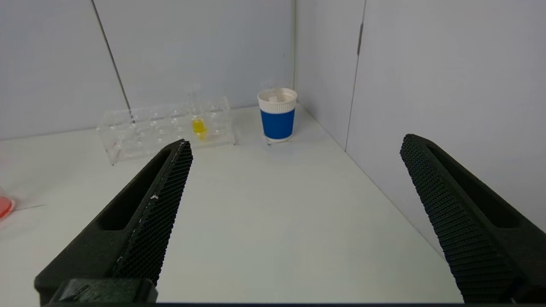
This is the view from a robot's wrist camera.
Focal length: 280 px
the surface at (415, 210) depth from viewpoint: 368 millimetres
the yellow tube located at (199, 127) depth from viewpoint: 531 millimetres
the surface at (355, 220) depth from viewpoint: 386 millimetres
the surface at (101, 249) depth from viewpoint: 70 millimetres
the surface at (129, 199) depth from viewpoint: 90 millimetres
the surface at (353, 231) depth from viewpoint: 370 millimetres
